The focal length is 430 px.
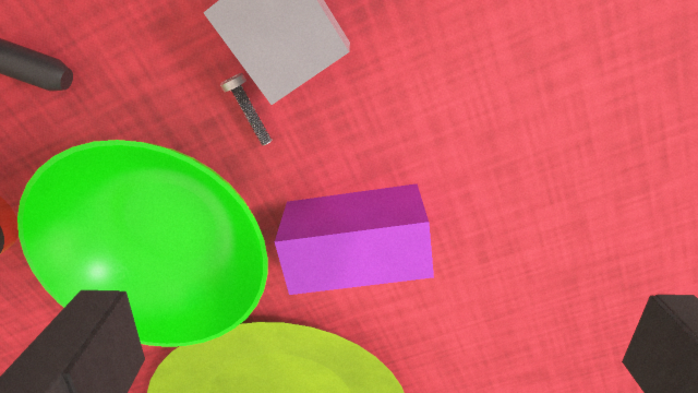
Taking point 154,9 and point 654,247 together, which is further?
point 654,247

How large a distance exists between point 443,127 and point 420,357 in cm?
20.4

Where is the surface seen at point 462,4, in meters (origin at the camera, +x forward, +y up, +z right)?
(0.245, 0.109, 0.065)

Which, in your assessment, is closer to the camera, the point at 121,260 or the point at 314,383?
the point at 121,260

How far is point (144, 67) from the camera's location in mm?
262

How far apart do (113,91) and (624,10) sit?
30.8 centimetres

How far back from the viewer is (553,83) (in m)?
0.264

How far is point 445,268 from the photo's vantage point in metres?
0.326

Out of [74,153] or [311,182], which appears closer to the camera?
[74,153]

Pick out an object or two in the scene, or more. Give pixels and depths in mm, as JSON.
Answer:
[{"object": "bolt", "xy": [247, 106], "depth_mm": 261}, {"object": "block", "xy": [279, 40], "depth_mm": 217}, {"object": "bowl", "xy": [145, 238], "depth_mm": 313}, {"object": "plug", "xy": [34, 67], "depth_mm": 245}]

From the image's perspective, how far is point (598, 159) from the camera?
0.286 metres

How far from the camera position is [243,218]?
286 millimetres

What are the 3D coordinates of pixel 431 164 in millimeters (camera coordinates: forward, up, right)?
(288, 22, 55)

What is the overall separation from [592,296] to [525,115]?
16.5 cm

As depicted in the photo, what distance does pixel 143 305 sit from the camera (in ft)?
1.035

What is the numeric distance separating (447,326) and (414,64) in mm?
212

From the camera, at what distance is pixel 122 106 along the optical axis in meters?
0.273

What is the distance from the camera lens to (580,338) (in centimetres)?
35.6
